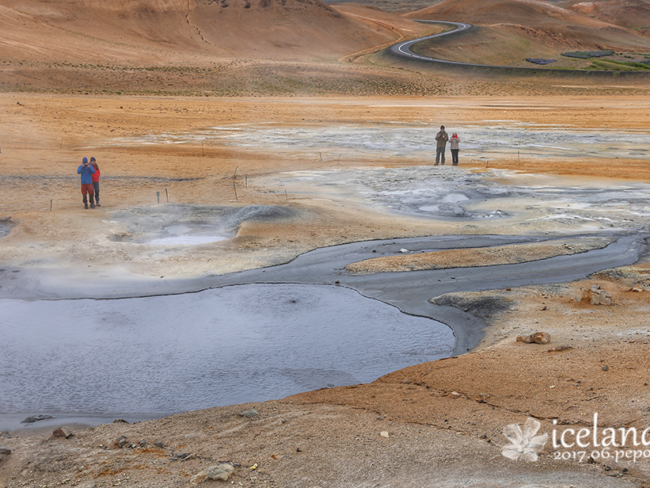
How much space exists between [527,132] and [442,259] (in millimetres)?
23921

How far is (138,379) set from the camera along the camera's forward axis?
360 inches

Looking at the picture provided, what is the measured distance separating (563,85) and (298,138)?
131 ft

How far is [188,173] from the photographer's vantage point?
24.5m

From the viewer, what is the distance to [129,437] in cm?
732

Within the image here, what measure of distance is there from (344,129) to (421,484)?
107 ft

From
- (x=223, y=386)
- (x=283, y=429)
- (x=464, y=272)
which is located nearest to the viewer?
(x=283, y=429)

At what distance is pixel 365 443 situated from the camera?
6.79 metres

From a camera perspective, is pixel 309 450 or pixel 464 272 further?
pixel 464 272

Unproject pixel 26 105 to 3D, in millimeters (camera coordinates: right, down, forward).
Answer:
(-18683, -8648, 42067)

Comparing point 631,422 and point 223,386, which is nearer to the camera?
point 631,422

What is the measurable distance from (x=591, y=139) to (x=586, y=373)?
27.4 meters

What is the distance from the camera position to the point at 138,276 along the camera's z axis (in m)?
13.2

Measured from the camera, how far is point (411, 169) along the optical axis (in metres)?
24.5

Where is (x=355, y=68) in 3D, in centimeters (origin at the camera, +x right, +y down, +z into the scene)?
(327, -1857, 7140)

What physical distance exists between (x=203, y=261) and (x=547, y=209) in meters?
9.72

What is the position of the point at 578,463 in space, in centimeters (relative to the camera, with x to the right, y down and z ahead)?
(225, 194, 600)

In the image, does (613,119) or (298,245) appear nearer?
(298,245)

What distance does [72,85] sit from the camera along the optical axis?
54929mm

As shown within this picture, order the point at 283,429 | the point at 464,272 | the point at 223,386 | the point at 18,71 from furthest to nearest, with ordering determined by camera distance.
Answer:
the point at 18,71 → the point at 464,272 → the point at 223,386 → the point at 283,429

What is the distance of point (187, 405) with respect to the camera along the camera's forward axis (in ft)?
27.6

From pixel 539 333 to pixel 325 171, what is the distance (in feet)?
51.6

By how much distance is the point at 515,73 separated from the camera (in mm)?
68188
